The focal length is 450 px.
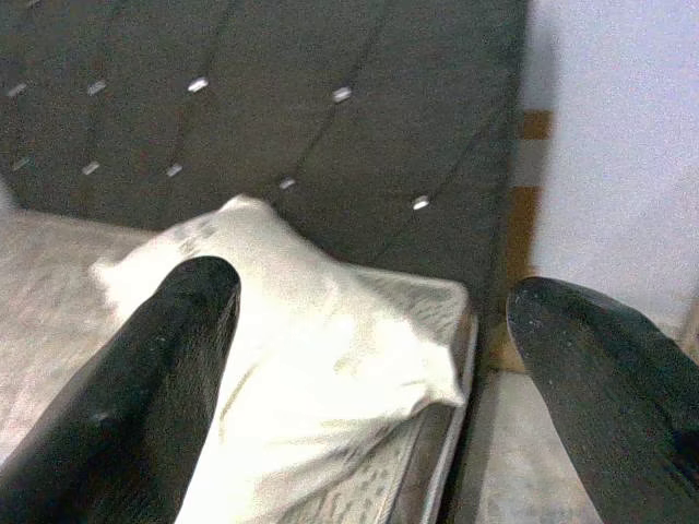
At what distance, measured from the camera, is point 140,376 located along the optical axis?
6.2 cm

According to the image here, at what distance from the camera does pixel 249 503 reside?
43.2cm

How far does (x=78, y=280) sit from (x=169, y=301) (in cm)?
102.1

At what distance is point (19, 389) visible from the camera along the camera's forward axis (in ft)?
2.197

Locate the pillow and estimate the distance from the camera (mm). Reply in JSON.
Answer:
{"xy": [295, 348], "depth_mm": 480}

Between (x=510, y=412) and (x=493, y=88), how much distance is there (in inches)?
29.71

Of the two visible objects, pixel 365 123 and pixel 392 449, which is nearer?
pixel 392 449

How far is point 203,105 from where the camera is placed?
0.839m

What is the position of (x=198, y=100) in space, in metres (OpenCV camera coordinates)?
(-0.293, -0.304, 0.838)

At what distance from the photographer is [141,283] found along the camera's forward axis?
652 millimetres

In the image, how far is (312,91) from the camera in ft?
2.437

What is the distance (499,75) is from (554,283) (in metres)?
0.616

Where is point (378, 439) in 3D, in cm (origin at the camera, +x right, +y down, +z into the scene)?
(2.7, 19.4, 48.4)

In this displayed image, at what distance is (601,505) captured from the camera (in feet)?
0.245

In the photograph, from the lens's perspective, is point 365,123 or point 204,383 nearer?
point 204,383

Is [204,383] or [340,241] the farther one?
[340,241]

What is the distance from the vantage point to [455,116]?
0.673 metres

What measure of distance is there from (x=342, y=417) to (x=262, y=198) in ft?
1.831
